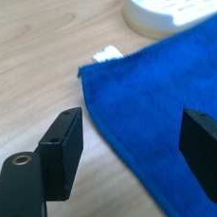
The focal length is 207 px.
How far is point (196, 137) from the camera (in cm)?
8.4
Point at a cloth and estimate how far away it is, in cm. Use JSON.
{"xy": [214, 83], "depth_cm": 15.3}
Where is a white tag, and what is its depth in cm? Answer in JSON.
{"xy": [108, 53], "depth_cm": 16.6}
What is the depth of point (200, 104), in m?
0.14
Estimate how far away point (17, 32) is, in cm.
17.6
